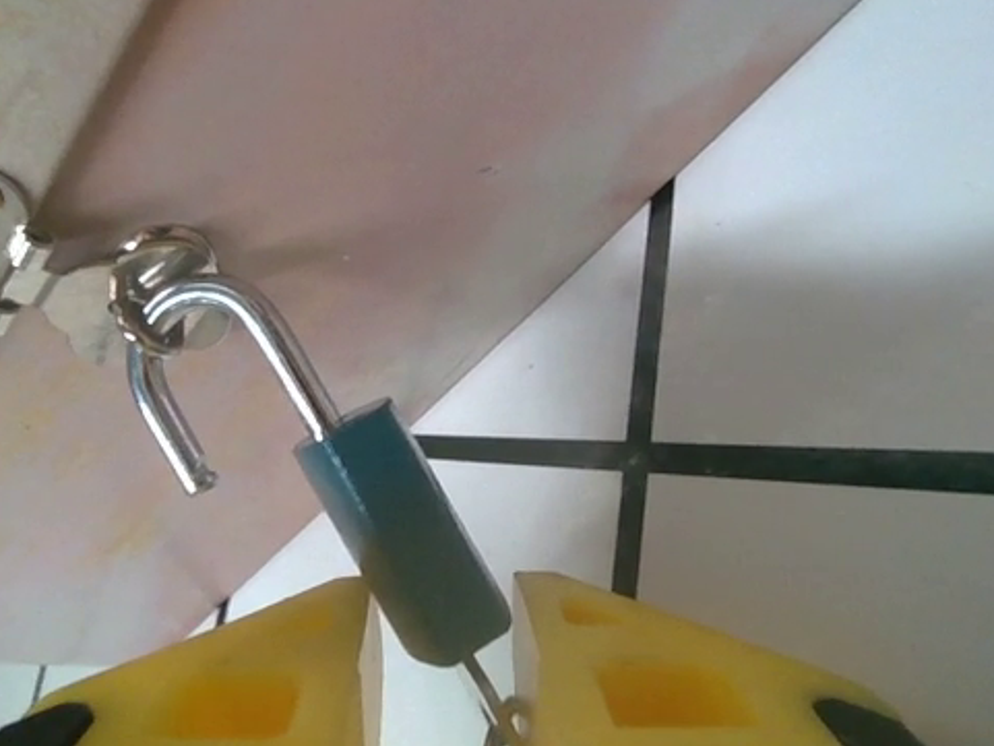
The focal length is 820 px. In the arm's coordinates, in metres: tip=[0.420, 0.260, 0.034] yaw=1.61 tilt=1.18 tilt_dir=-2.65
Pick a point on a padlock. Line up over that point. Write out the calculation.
Padlock: pixel (397, 532)
Going straight down, the gripper lands at: (449, 617)
Error right in the image ≈ 0.005 m (measured parallel to the ground, though from here the point appears left of the landing spot)
Error up in the image ≈ 0.007 m
Image right, in the arm's axes = (cos(yaw), sin(yaw)) = (cos(1.61), sin(1.61)) = (-0.039, 0.999)
Image up, in the arm's axes = (-sin(yaw), cos(yaw)) = (-0.999, -0.039)
Move = error right * image right + error up * image up = 0.005 * (-0.039, 0.999) + 0.007 * (-0.999, -0.039) = (-0.007, 0.005) m
Goal = tip + move = (0.420, 0.260) + (-0.007, 0.005) = (0.413, 0.265) m
Distance to move = sqrt((-0.007)^2 + 0.005^2) = 0.009 m
Lined up to begin with (within 0.02 m)? 0.009 < 0.02, so yes
